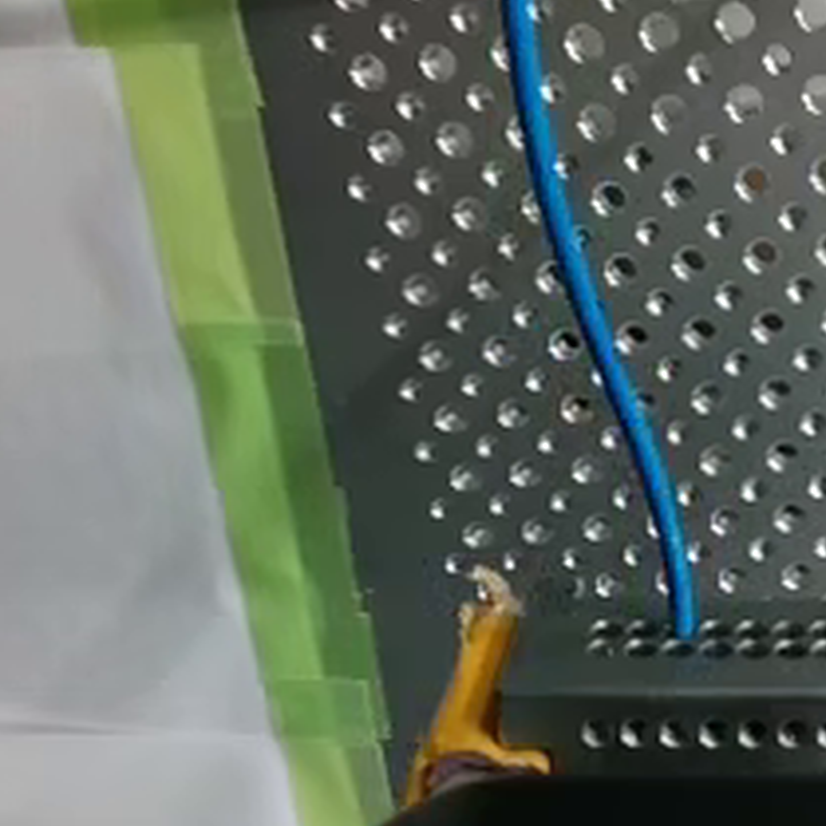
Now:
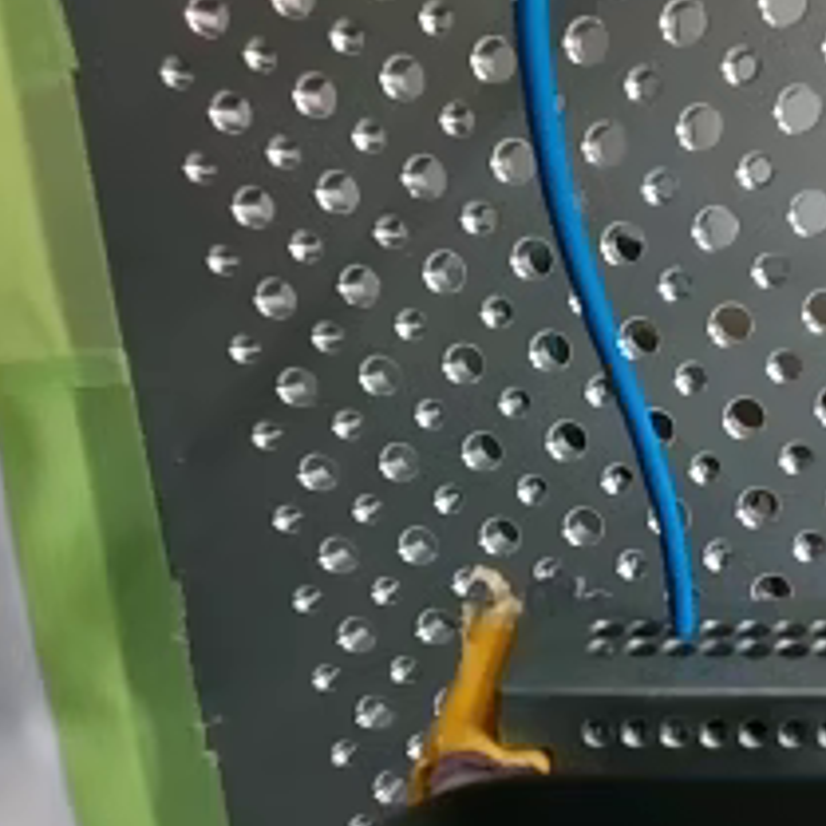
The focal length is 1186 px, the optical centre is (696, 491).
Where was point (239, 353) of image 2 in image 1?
[390, 329]
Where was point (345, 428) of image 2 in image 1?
[472, 388]
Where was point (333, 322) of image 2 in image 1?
[463, 309]
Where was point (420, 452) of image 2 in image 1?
[530, 407]
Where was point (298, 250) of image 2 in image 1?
[438, 256]
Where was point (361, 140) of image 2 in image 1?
[489, 176]
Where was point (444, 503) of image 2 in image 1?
[546, 444]
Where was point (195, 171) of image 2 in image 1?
[357, 190]
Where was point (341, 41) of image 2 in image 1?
[475, 100]
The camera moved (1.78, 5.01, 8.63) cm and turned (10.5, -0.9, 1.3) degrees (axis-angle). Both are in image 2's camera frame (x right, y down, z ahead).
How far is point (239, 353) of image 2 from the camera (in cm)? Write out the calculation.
In image 1: (390, 329)
Lens distortion: small
Corrected for the turn = (390, 329) rotated by (-10.5, 0.9, -1.3) degrees = (411, 554)
Parallax in y = 554 − 353 = 201 px
Pixels from centre = 554 − 491 = 63 px
Depth = (focal length × move down − pixels from centre × move ahead) / parallax = (1186 × 5.01 − 63 × 8.63) / 201 = (5941.86 − 543.69) / 201 = 5398.17 / 201 = 26.9 cm
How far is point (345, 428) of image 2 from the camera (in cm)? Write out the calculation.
In image 1: (472, 388)
Lens distortion: small
Corrected for the turn = (472, 388) rotated by (-10.5, 0.9, -1.3) degrees = (491, 611)
Parallax in y = 611 − 428 = 183 px
Pixels from centre = 611 − 491 = 120 px
Depth = (focal length × move down − pixels from centre × move ahead) / parallax = (1186 × 5.01 − 120 × 8.63) / 183 = (5941.86 − 1035.6) / 183 = 4906.26 / 183 = 26.8 cm
